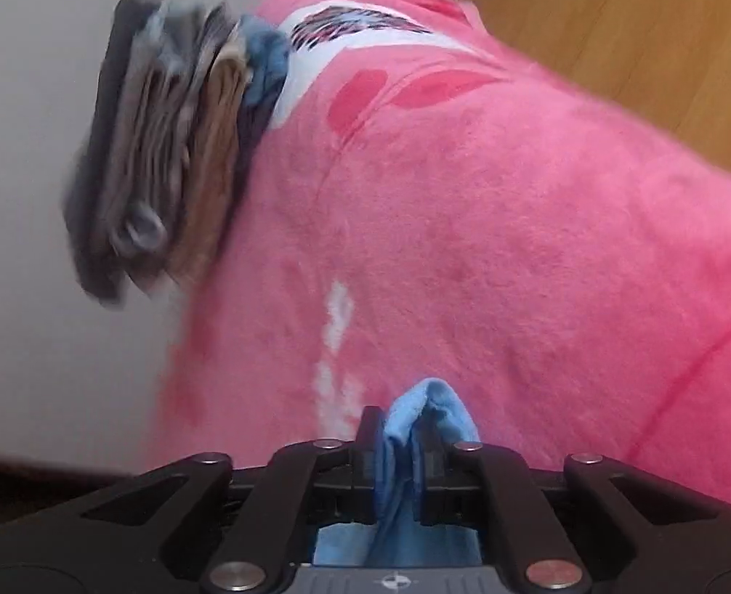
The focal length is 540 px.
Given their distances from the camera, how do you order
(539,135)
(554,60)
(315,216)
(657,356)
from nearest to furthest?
(657,356), (539,135), (315,216), (554,60)

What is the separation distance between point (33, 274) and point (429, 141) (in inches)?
59.74

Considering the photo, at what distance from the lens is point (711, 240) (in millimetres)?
114

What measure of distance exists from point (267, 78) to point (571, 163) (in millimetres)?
337

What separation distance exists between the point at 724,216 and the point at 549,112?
0.082 metres

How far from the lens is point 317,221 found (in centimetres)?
28.4

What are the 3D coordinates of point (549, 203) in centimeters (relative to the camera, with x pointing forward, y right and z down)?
(15.2, 5.4, -2.8)

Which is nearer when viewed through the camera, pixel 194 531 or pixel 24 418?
pixel 194 531

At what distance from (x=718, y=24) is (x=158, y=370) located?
172.5 centimetres

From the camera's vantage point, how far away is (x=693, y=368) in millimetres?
103

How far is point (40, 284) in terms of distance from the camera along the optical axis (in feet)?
4.546

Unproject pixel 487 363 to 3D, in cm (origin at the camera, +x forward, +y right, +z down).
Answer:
(15.3, 3.5, 1.9)

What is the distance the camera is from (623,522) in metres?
0.064

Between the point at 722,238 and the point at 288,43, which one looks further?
the point at 288,43

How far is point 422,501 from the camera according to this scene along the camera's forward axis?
91 mm

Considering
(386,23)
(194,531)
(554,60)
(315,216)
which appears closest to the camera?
(194,531)

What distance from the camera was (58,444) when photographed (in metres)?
1.743

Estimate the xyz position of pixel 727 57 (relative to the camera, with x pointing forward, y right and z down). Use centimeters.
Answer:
(53.2, 45.9, -30.9)

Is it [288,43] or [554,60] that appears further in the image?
[554,60]

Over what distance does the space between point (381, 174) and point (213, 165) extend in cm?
26.2

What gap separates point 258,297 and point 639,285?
0.283 m

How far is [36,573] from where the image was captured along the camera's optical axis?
5.1 centimetres

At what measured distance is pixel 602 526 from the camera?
0.224ft
